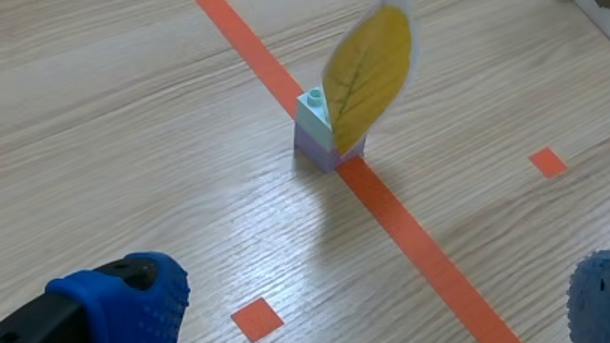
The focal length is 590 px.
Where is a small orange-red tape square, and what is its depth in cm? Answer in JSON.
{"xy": [258, 318], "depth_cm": 30.6}
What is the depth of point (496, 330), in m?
0.31
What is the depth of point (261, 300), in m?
0.31
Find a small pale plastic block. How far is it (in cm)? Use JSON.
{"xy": [312, 126], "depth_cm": 33.8}
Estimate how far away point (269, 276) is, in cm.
31.9
